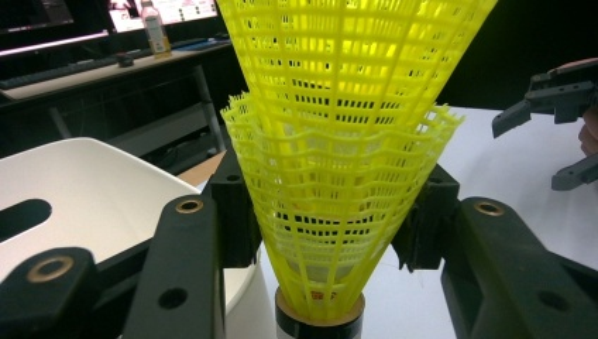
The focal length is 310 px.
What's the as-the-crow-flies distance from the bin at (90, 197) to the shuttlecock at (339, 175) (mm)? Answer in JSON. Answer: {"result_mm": 290}
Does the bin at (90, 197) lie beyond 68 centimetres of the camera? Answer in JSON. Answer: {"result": false}
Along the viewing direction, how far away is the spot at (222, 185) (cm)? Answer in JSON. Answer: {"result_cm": 8}
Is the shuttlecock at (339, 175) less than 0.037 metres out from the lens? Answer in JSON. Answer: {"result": false}
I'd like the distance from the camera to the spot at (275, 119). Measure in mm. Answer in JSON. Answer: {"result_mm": 63}
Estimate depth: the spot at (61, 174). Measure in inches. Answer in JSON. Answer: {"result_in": 10}
